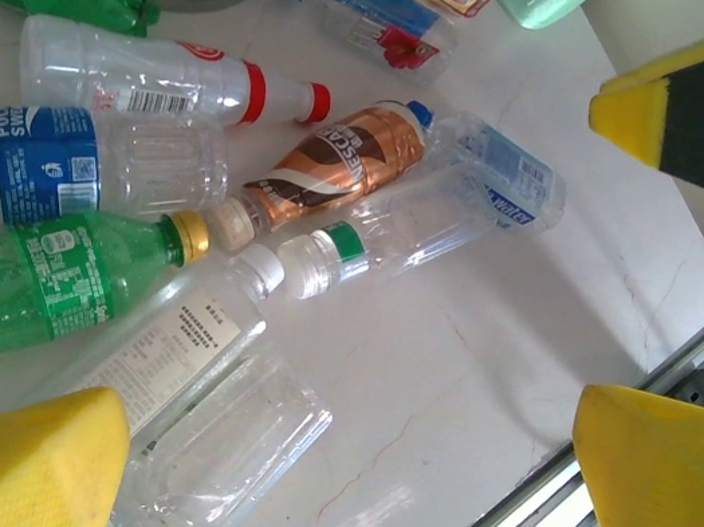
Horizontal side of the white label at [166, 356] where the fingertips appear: right
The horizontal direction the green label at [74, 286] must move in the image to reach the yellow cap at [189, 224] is right.
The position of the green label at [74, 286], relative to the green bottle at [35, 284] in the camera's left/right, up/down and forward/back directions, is 0.6 in right, 0.1 in down and 0.3 in forward.
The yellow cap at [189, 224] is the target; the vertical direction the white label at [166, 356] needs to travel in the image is up.
